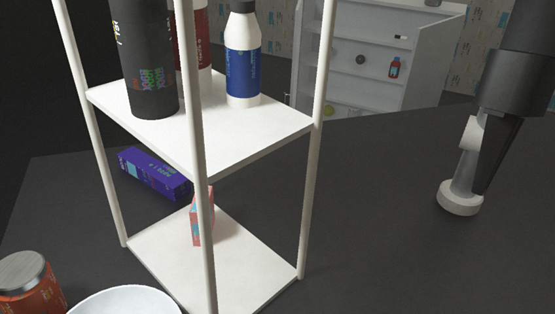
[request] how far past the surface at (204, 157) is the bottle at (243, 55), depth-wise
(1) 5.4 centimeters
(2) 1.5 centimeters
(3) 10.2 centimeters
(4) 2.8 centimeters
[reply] 3
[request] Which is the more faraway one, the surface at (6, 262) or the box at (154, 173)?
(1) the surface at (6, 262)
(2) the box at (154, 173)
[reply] 2
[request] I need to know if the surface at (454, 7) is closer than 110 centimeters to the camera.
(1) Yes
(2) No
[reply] 2
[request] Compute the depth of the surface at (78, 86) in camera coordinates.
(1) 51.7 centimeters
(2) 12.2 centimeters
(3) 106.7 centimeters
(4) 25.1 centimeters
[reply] 1
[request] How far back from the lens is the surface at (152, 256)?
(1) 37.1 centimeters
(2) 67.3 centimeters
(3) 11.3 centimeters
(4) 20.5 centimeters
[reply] 2
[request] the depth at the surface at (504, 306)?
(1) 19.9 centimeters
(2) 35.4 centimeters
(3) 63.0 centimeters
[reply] 3
